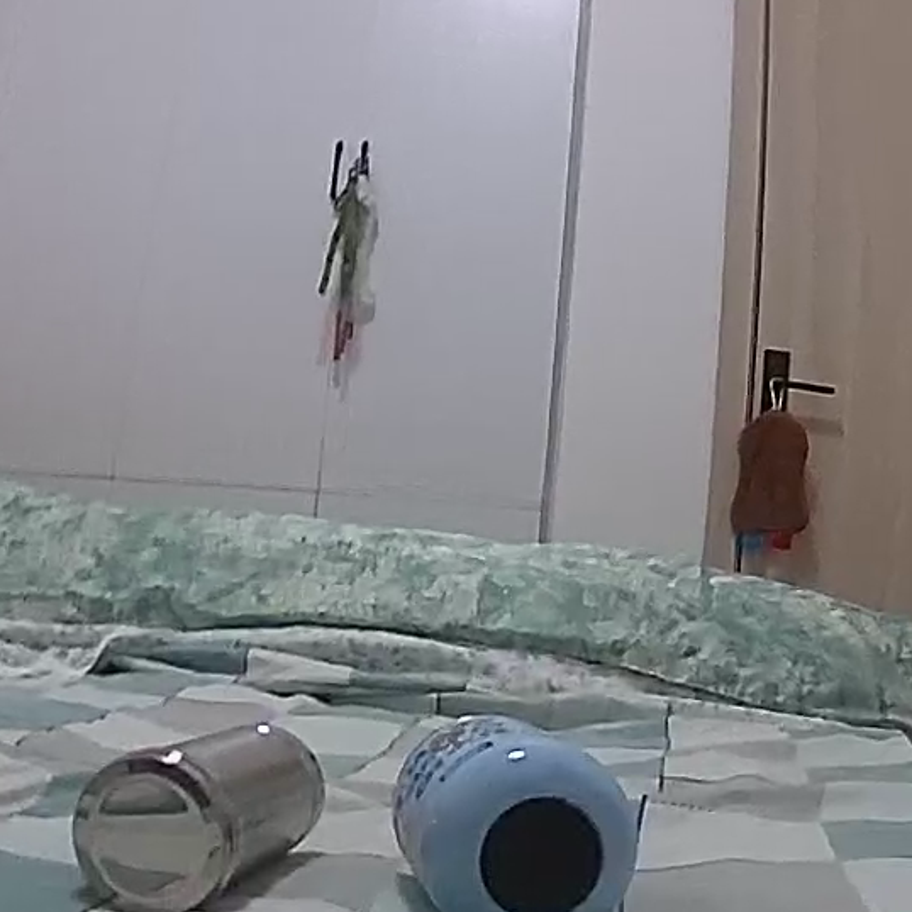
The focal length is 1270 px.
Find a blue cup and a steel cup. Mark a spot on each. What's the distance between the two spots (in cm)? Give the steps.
Blue cup: at (519, 836), depth ~ 43.7 cm
Steel cup: at (197, 819), depth ~ 44.2 cm
Gap in the image plane ~ 11.5 cm
Depth gap = 44.2 - 43.7 = 0.5 cm
Distance = sqrt(gap in the image plane**2 + depth gap**2) = sqrt(11.5**2 + 0.5**2) = 11.5 cm
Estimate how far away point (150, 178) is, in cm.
236.0
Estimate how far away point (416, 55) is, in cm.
229.4
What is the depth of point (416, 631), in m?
1.133
